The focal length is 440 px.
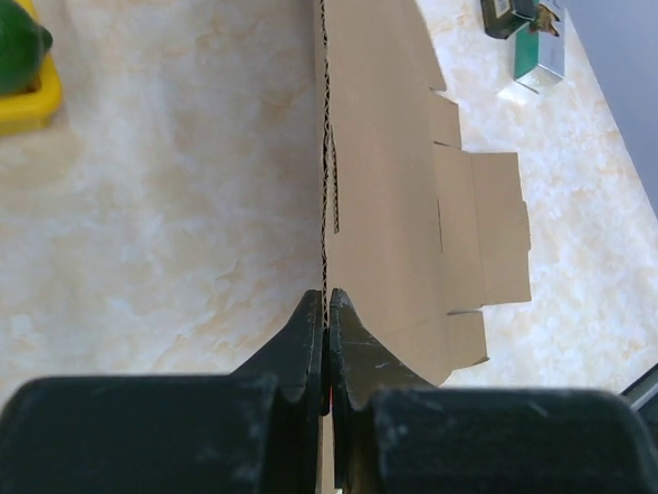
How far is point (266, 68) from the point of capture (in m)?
0.44

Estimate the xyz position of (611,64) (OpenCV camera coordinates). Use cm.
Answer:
(46.2, -29.8, 70.7)

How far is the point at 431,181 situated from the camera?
1.550 feet

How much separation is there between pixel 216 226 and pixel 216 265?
3.5cm

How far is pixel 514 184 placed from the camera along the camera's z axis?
1.762 ft

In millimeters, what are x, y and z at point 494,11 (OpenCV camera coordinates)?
(220, -313, 576)

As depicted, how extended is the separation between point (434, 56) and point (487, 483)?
1.897 ft

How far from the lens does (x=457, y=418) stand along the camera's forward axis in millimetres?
32

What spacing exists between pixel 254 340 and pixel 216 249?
8.5 cm

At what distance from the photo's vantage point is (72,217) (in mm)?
340

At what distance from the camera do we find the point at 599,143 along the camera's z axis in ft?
2.12

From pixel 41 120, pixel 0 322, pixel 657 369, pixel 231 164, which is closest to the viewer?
pixel 0 322

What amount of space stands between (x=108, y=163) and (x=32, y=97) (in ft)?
0.26

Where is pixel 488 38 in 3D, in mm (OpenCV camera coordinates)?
(218, -284, 591)

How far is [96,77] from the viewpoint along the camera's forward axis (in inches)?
14.54

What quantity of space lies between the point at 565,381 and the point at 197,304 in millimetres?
438

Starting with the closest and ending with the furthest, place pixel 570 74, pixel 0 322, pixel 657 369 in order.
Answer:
pixel 0 322 → pixel 657 369 → pixel 570 74

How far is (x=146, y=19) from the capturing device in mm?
398

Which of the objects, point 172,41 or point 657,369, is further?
point 657,369

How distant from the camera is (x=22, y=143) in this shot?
33.6 centimetres

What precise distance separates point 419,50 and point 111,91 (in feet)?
1.12

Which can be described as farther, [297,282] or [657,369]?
[657,369]

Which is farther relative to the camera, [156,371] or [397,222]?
[397,222]
